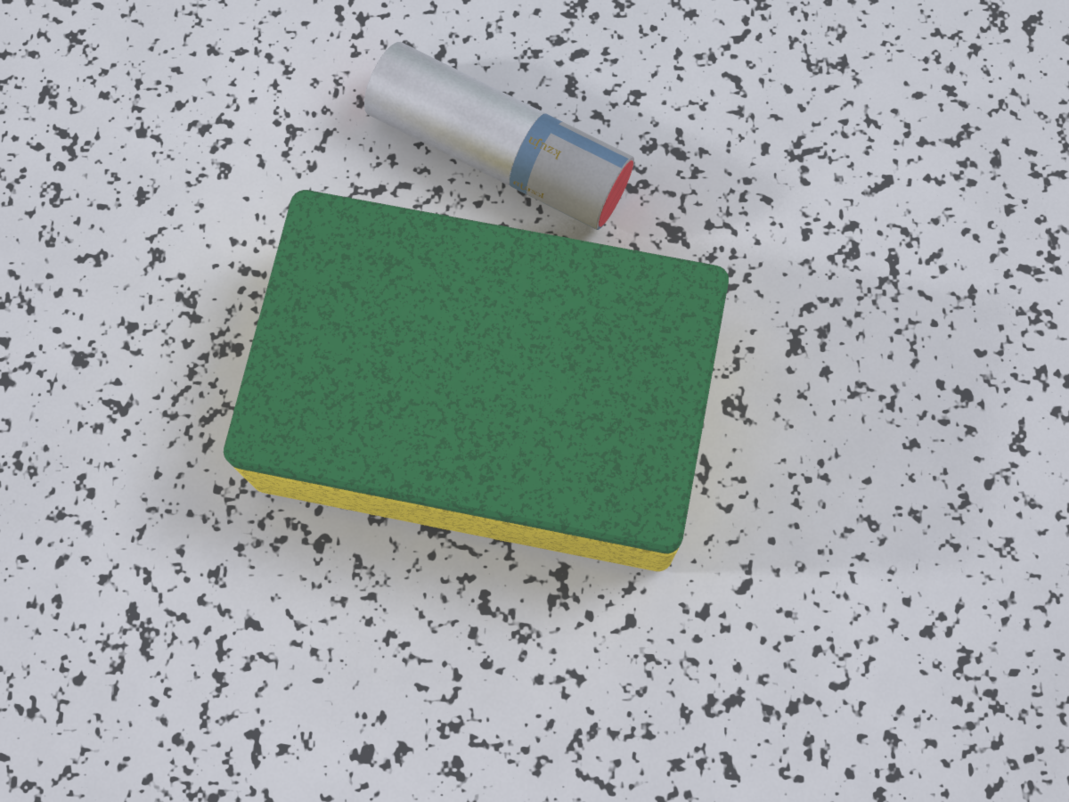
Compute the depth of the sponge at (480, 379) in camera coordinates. About 12.6 inches
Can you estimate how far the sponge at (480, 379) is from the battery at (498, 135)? About 2.8 inches
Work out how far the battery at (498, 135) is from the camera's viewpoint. About 13.9 inches
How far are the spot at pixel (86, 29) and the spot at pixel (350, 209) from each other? About 4.4 inches
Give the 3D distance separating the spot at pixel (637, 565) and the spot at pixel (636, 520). About 1.2 inches
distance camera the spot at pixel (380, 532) About 13.6 inches
